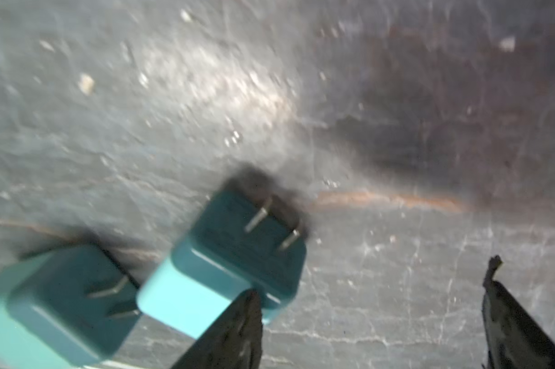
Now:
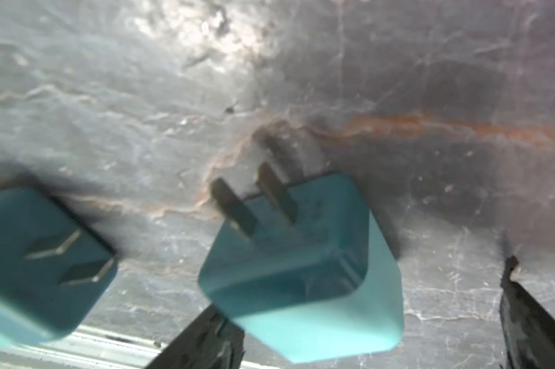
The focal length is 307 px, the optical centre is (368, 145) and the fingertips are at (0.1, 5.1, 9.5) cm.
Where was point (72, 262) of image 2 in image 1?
[115, 301]
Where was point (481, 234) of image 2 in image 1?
[421, 272]
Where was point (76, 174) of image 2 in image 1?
[126, 233]
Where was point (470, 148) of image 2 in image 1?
[403, 211]
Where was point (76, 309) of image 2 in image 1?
[116, 338]
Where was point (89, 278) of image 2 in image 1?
[131, 311]
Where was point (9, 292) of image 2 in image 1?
[76, 324]
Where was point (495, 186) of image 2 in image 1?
[424, 237]
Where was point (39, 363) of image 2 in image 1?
out of view
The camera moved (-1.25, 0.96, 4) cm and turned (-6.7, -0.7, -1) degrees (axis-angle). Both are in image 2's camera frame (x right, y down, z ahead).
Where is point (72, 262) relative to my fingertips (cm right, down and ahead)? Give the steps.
In image 1: (115, 301)
Lens distortion: small
With the camera's turn undone = (115, 301) rotated by (6.7, 0.7, 1) degrees = (131, 253)
Disparity in x = 131 - 72 = 59 px
Pixels from centre = 131 - 368 = -237 px
Depth = (focal length * move right - pixels from centre * move ahead) / disparity = (307 * (-1.25) - (-237) * 4) / 59 = (-383.75 - (-948)) / 59 = 564.25 / 59 = 9.6 cm
Right of the camera ~ -9.3 cm
Down from the camera ~ 3.4 cm
Offset = (right, down, depth) - fingertips = (-9.3, 3.4, 9.6) - (0.1, 5.1, 9.5) = (-9.4, -1.7, 0.1) cm
Between the fingers? no
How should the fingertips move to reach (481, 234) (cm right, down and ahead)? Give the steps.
In image 1: (421, 272)
Lens distortion: small
With the camera's turn undone = (421, 272) rotated by (6.7, 0.7, 1) degrees = (421, 233)
Disparity in x = 421 - 481 = -60 px
Pixels from centre = 421 - 368 = 53 px
Depth = (focal length * move right - pixels from centre * move ahead) / disparity = (307 * (-1.25) - 53 * 4) / (-60) = (-383.75 - 212) / (-60) = -595.75 / (-60) = 9.9 cm
Right of the camera ~ 3.7 cm
Down from the camera ~ 2.7 cm
Offset = (right, down, depth) - fingertips = (3.7, 2.7, 9.9) - (0.1, 5.1, 9.5) = (3.6, -2.4, 0.4) cm
Between the fingers? no
